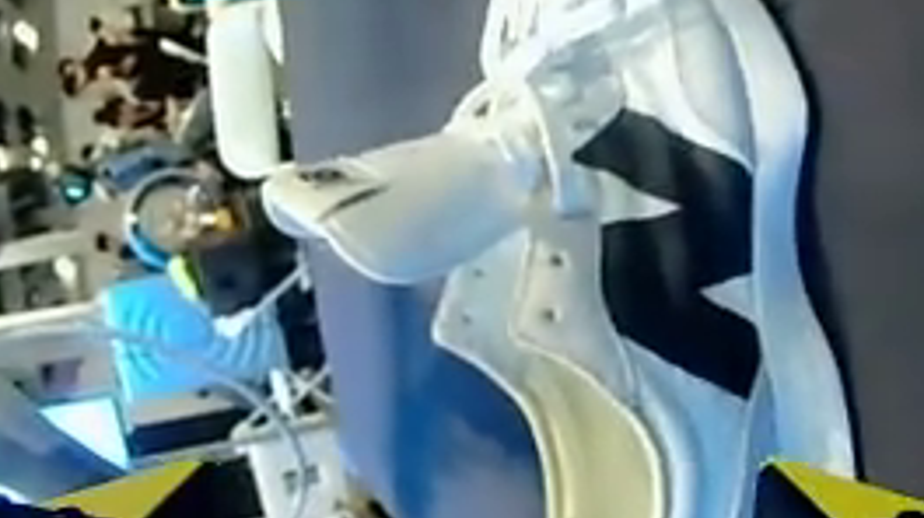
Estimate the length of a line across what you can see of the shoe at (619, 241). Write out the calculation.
Physical size ≈ 14.9 cm
Edges: (451, 349), (806, 124)
Apparent size = √((806 - 451)² + (349 - 124)²) = 420 px
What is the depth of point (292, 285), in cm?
300.2
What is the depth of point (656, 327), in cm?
22.0
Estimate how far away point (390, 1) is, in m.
0.586
